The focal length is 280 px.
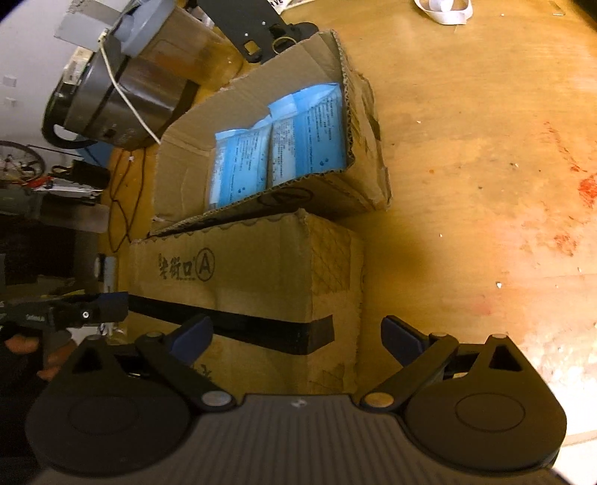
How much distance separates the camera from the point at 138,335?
0.776 feet

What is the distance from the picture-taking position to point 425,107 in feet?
0.621

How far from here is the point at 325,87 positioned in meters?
0.222

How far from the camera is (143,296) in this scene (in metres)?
0.235

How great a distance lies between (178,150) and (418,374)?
331mm

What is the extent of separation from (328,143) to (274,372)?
6.82 inches

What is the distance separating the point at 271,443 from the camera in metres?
0.042

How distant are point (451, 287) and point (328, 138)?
149 millimetres

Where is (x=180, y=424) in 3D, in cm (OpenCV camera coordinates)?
(-2.4, 3.5, 4.5)

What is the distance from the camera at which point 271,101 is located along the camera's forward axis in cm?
24.7

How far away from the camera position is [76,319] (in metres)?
0.176

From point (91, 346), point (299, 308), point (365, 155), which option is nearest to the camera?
point (91, 346)

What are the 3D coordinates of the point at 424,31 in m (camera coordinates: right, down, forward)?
(0.127, -0.220, 0.188)

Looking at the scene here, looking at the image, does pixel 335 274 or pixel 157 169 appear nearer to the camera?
pixel 335 274

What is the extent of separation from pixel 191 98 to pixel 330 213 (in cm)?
35.6

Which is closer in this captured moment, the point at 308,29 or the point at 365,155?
the point at 365,155

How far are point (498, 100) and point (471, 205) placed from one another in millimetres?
97

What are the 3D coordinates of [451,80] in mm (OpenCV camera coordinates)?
(132, -147, 176)

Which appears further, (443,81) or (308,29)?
(308,29)

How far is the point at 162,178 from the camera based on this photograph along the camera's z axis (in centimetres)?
28.1

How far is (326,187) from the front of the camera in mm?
160

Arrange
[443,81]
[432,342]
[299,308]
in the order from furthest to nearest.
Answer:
[443,81]
[299,308]
[432,342]

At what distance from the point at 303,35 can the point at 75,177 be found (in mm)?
654
